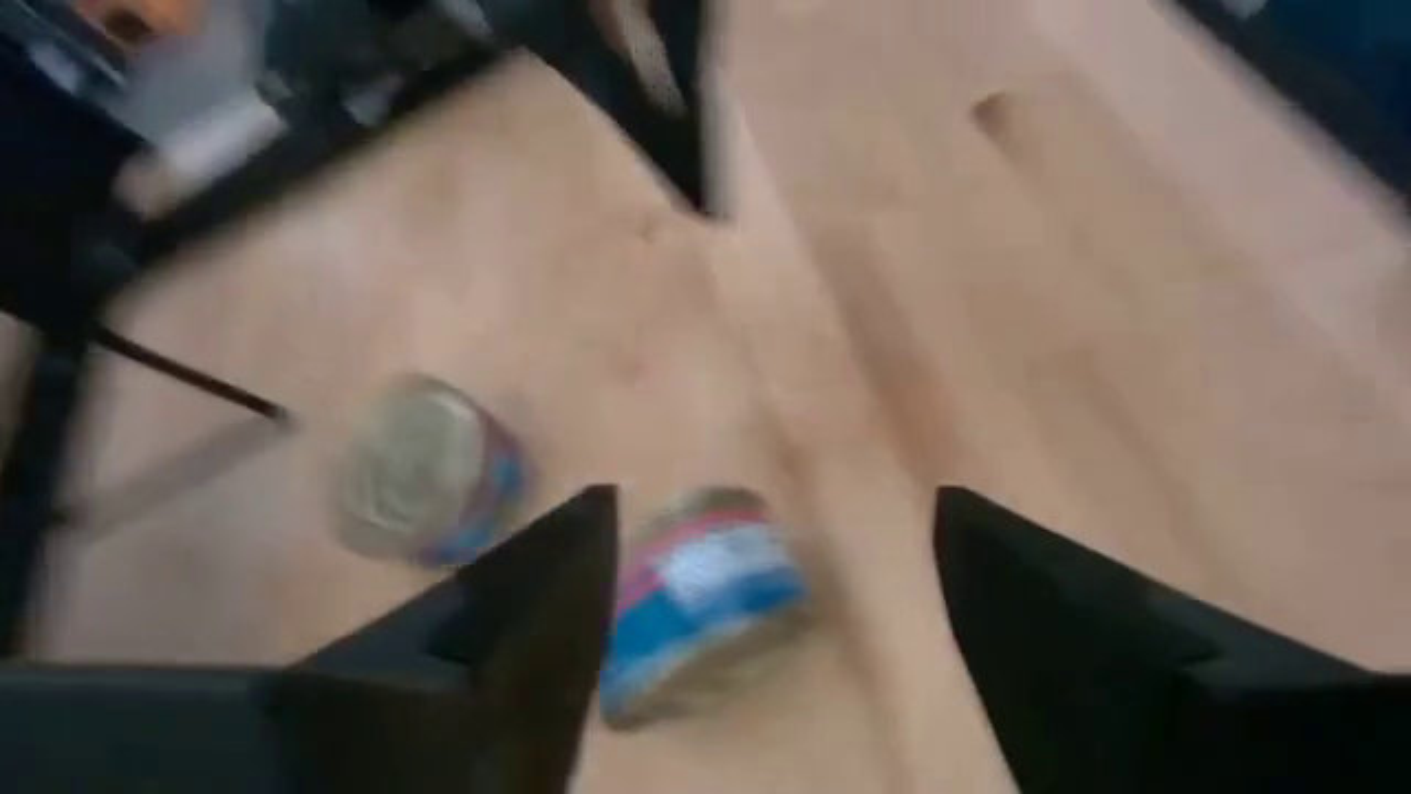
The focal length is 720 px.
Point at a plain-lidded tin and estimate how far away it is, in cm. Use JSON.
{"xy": [433, 470], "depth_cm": 31.2}
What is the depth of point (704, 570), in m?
0.209
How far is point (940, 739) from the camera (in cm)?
23.1
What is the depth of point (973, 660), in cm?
9.3
